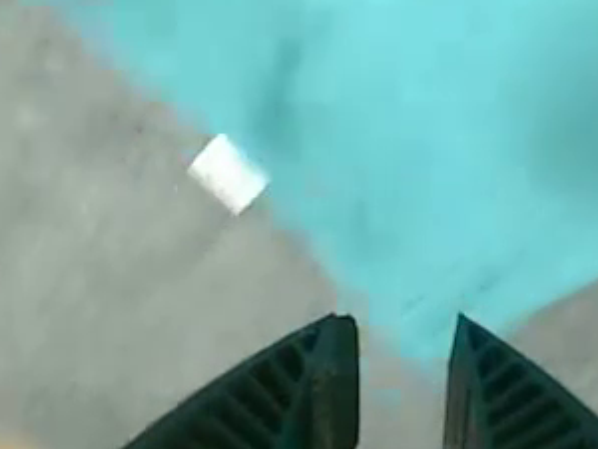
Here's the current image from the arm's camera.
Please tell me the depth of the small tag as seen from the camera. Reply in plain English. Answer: From the viewpoint of this photo, the small tag is 19 centimeters away.
